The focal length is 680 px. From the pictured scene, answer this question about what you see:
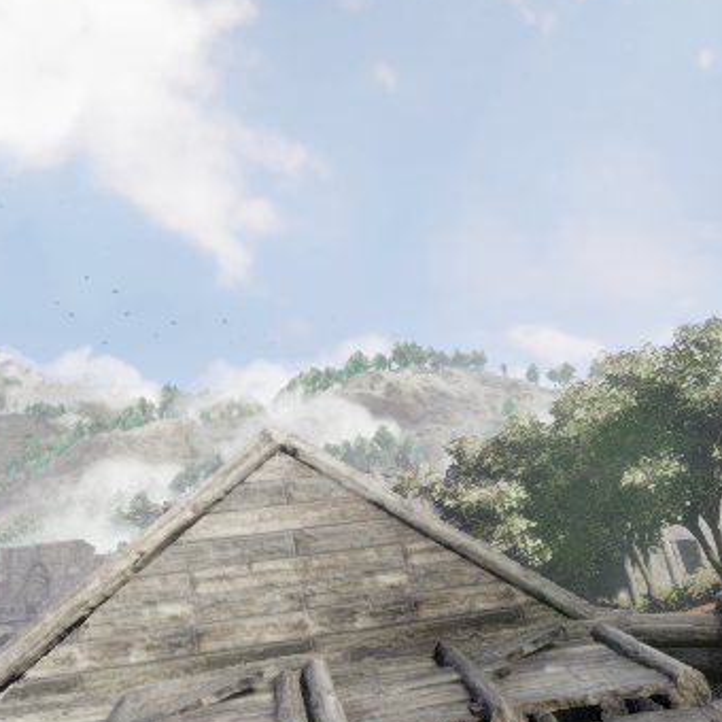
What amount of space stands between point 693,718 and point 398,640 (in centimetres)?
375

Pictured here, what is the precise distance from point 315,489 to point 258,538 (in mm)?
1041

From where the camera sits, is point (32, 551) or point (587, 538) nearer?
point (587, 538)

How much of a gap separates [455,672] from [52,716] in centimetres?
492

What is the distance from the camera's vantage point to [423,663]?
9587 millimetres

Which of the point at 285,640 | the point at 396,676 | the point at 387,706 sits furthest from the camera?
the point at 285,640

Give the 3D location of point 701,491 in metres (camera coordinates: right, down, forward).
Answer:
(9.74, 3.66, 19.64)

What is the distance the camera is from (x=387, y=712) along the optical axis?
8122 millimetres

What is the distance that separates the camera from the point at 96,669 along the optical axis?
31.2ft

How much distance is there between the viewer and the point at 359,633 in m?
9.95

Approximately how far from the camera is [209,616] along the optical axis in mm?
9810

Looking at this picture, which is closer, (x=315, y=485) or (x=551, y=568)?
(x=315, y=485)

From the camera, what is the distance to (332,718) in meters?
7.57

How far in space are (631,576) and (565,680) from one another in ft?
89.8

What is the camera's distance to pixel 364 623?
32.8 feet

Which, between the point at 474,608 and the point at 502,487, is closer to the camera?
the point at 474,608

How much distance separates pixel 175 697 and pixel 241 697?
89cm

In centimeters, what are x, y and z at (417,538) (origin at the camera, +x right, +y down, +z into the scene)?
(85, 256, 1038)

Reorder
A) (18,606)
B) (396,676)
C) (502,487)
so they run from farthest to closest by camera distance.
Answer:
(18,606)
(502,487)
(396,676)

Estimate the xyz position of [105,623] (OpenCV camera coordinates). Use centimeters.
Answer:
(-338, 343, 967)

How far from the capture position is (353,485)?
34.3ft

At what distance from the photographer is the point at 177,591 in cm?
986

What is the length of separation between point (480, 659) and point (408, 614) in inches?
51.0
